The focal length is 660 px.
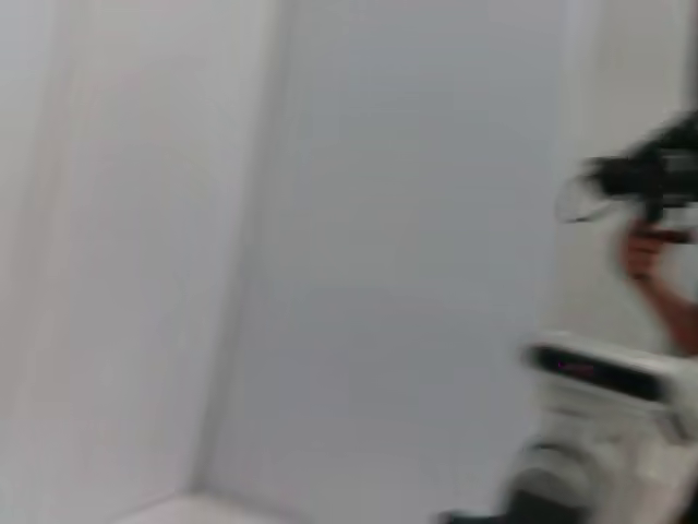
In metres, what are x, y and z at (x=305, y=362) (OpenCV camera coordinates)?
(-0.045, 0.122, 0.828)

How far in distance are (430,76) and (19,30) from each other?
0.488m

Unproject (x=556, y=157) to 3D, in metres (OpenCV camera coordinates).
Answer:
(0.253, -0.126, 0.785)

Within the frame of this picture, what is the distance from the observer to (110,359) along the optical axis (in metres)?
0.636

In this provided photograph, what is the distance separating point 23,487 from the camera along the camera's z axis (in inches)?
21.53

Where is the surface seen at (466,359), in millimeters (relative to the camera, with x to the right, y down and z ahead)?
(148, 113, 789)

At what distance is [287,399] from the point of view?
32.65 inches

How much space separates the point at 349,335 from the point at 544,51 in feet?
1.341

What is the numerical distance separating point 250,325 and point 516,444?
351mm

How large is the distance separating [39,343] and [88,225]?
10.6cm

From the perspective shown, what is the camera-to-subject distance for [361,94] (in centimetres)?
83.7

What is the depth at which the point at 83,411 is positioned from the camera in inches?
23.92

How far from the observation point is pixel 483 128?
0.801 metres

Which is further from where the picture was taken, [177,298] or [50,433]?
[177,298]

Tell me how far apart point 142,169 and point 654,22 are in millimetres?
905

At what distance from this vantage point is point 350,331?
0.818 m

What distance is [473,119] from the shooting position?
804 millimetres

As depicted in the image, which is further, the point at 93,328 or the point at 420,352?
the point at 420,352

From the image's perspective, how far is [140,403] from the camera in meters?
0.704

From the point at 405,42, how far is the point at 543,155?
21.8cm
